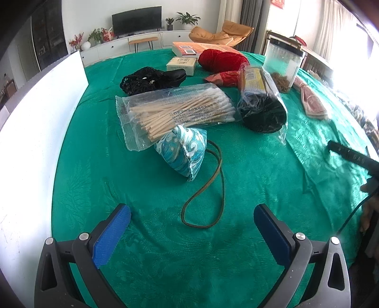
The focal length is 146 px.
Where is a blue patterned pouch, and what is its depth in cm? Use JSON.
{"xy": [183, 151], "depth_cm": 10.5}
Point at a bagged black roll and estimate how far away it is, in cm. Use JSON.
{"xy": [261, 104], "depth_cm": 13.6}
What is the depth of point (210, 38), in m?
1.331
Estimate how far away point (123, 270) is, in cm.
8.1
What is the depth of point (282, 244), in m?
0.061
